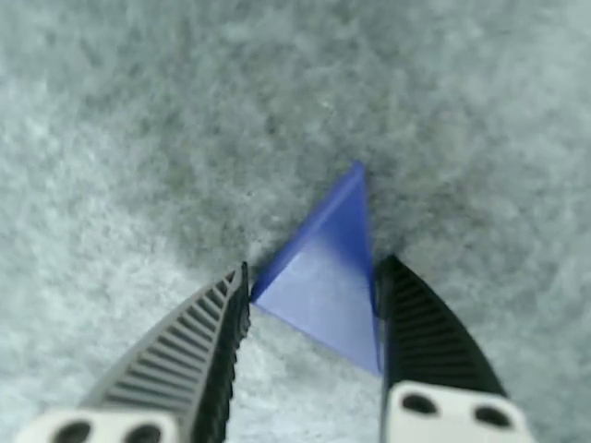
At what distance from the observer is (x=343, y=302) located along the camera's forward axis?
116 millimetres

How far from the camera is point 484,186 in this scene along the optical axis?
112 mm

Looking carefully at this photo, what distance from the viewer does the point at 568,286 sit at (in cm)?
12.6

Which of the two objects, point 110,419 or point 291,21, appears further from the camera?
point 291,21

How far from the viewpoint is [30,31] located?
9.5 cm

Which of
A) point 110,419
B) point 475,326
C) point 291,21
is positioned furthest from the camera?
point 475,326

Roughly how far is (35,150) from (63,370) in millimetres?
72

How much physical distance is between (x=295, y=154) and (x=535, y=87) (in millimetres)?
61

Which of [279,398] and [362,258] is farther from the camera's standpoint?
[279,398]

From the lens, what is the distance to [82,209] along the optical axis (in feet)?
0.368

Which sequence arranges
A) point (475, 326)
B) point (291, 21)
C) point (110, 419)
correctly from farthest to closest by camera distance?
point (475, 326) > point (291, 21) > point (110, 419)

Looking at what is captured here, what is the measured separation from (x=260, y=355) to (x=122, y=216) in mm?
60

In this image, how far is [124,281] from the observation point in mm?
122

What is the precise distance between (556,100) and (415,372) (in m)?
0.075

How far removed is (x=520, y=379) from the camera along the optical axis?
0.462ft

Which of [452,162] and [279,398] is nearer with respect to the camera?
[452,162]

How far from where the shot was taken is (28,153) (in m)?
0.106

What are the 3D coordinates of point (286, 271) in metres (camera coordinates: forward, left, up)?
(0.113, 0.002, -0.013)

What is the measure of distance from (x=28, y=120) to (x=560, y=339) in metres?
0.166

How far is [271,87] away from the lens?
0.333ft

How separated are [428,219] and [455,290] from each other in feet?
0.085

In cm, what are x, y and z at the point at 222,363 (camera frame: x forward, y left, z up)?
(9.5, 1.6, -3.2)

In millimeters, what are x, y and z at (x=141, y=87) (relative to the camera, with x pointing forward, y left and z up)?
(101, 37, 33)
